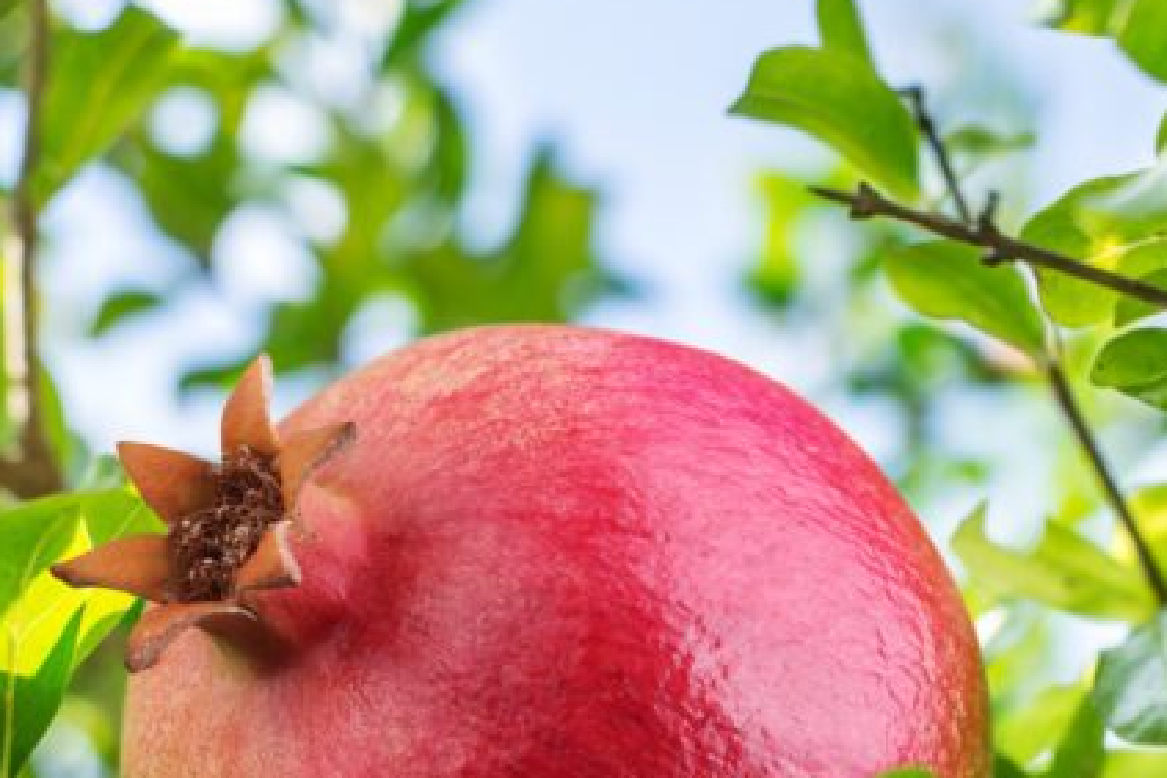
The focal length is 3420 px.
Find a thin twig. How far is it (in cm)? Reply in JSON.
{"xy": [28, 246], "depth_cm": 53.4}
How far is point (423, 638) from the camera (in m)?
0.358
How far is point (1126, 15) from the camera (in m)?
0.428
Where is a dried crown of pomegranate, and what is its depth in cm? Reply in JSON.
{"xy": [213, 525], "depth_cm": 38.4}
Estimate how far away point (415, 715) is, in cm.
35.6
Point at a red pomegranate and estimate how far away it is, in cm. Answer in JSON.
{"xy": [539, 666], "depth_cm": 35.2}
